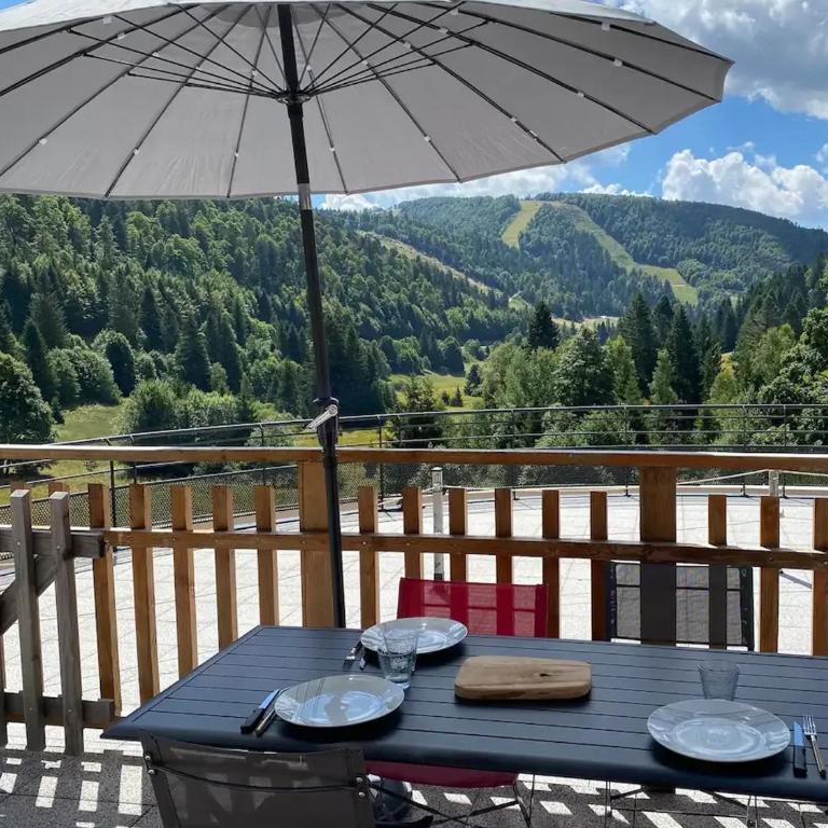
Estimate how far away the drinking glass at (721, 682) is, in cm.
160.7
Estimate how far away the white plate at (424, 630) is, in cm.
198.8
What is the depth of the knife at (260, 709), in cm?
160.6
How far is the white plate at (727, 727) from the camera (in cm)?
147.7
